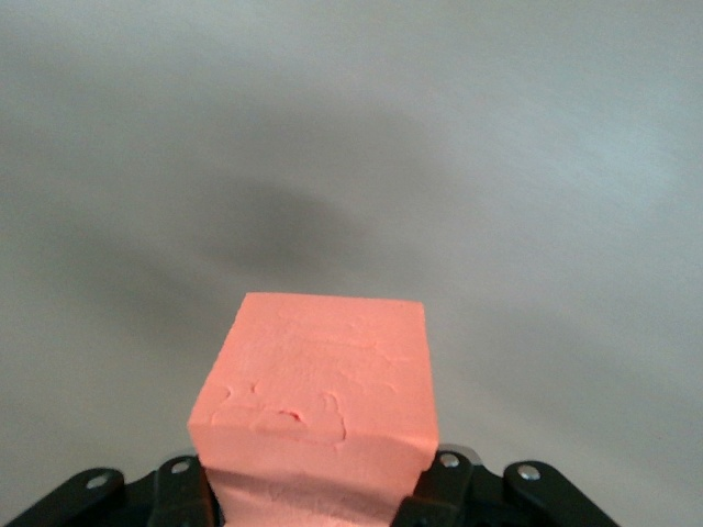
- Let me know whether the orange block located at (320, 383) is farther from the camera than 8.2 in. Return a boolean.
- false
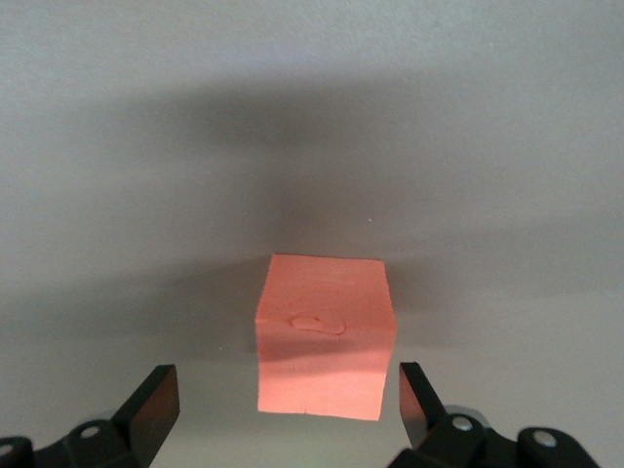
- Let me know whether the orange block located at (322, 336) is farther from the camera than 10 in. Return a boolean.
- false
